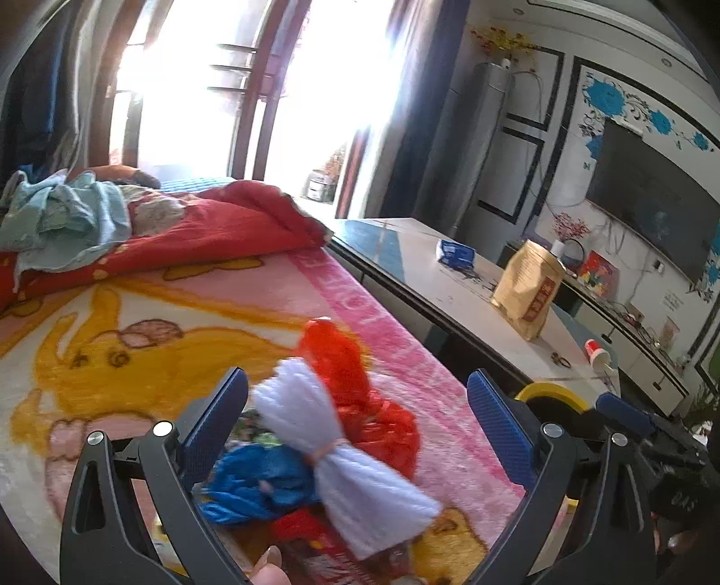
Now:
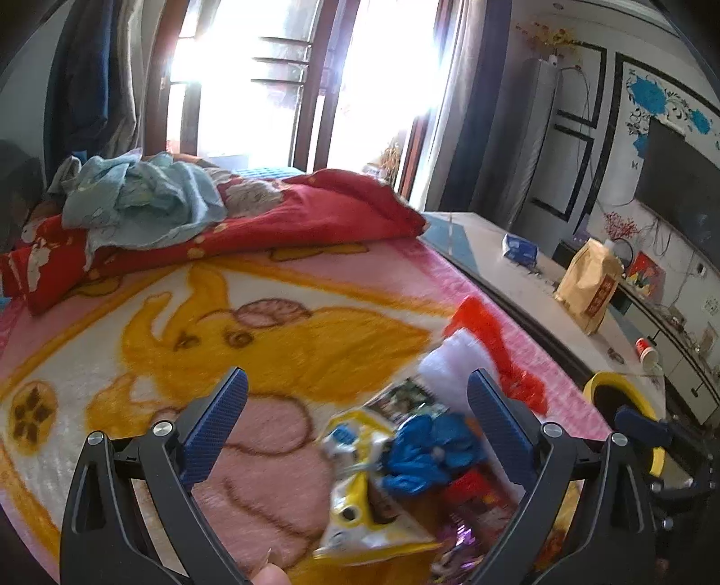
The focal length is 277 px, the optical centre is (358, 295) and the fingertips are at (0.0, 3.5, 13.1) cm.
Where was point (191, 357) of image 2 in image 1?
[81, 375]
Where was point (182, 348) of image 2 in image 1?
[76, 367]
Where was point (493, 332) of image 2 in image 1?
[350, 356]
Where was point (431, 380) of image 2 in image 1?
[261, 410]
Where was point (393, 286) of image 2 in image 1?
[276, 303]
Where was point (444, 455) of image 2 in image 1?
[271, 490]
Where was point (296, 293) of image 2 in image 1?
[175, 313]
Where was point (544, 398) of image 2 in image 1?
[412, 435]
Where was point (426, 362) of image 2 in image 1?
[258, 390]
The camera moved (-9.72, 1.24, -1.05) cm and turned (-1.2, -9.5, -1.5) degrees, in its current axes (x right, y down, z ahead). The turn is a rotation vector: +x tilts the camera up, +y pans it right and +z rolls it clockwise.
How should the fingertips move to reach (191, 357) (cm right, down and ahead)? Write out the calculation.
Match in image 1: (81, 375)
Lens distortion: too large to triangulate
Depth by eye ≈ 21.7 cm
Right of the camera ≈ -15.4 cm
Down from the camera ≈ 5.7 cm
Offset = (right, down, depth) - fingertips = (-15.4, 5.7, 21.7) - (0.0, 3.5, 13.1) = (-15.4, 2.2, 8.6) cm
Is that point where the fingertips would close? no
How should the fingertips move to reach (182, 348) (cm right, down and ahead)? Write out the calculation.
Match in image 1: (76, 367)
Lens distortion: too large to triangulate
Depth by eye ≈ 22.2 cm
Right of the camera ≈ -16.8 cm
Down from the camera ≈ 5.1 cm
Offset = (right, down, depth) - fingertips = (-16.8, 5.1, 22.2) - (0.0, 3.5, 13.1) = (-16.8, 1.6, 9.1) cm
Is that point where the fingertips would close? no
